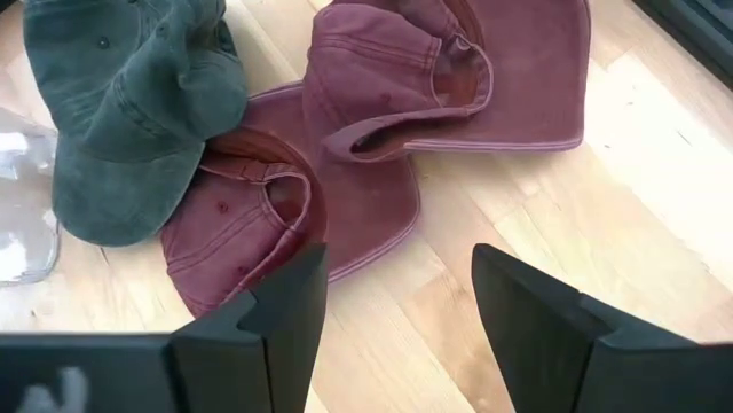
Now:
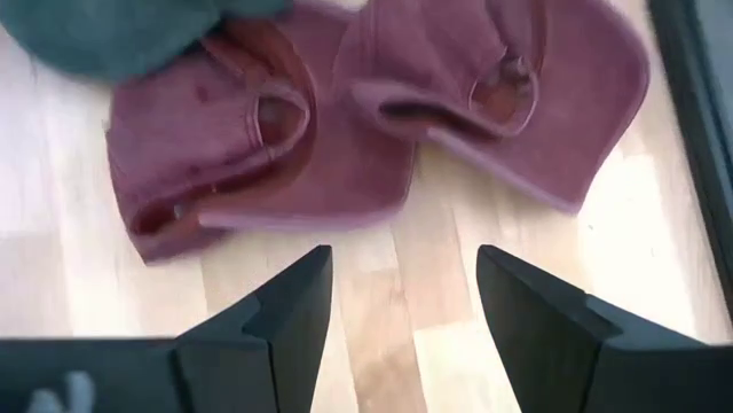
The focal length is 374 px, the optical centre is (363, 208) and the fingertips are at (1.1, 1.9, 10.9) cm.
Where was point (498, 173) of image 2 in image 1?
[486, 148]
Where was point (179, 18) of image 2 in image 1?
[177, 162]
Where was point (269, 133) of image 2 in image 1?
[286, 210]
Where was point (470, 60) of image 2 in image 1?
[415, 64]
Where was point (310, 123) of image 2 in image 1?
[313, 186]
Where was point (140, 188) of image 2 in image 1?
[212, 305]
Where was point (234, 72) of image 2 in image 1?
[236, 178]
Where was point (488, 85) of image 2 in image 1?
[445, 74]
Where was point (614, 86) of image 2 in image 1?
[556, 12]
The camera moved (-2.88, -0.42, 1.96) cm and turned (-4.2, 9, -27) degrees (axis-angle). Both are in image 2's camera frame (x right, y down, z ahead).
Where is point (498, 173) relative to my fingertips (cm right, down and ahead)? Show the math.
Same point in image 1: (486, 148)
Lens distortion: small
Corrected for the turn = (486, 148) rotated by (4.2, -9, 27) degrees = (446, 171)
Shift in x = 446 - 498 = -52 px
Pixels from centre = 446 - 363 = 83 px
Depth = (focal length * move right - pixels from centre * move ahead) / shift = (374 * (-2.88) - 83 * 1.96) / (-52) = (-1077.12 - 162.68) / (-52) = -1239.8 / (-52) = 23.8 cm
Right of the camera = (x - centre x) * depth / focal length = (498 - 363) * 23.8 / 374 = 8.6 cm
Down from the camera = (y - centre y) * depth / focal length = (173 - 208) * 23.8 / 374 = -2.2 cm
Offset = (right, down, depth) - fingertips = (8.6, -2.2, 23.8) - (1.1, 1.9, 10.9) = (7.5, -4.1, 12.9) cm
Between the fingers? no
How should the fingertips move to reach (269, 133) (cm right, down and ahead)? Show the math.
Same point in image 1: (286, 210)
Lens distortion: small
Corrected for the turn = (286, 210) rotated by (4.2, -9, 27) degrees = (238, 132)
Shift in x = 238 - 269 = -31 px
Pixels from centre = 238 - 363 = -125 px
Depth = (focal length * move right - pixels from centre * move ahead) / shift = (374 * (-2.88) - (-125) * 1.96) / (-31) = (-1077.12 - (-245)) / (-31) = -832.12 / (-31) = 26.8 cm
Right of the camera = (x - centre x) * depth / focal length = (269 - 363) * 26.8 / 374 = -6.7 cm
Down from the camera = (y - centre y) * depth / focal length = (133 - 208) * 26.8 / 374 = -5.4 cm
Offset = (right, down, depth) - fingertips = (-6.7, -5.4, 26.8) - (1.1, 1.9, 10.9) = (-7.8, -7.3, 15.9) cm
Between the fingers? no
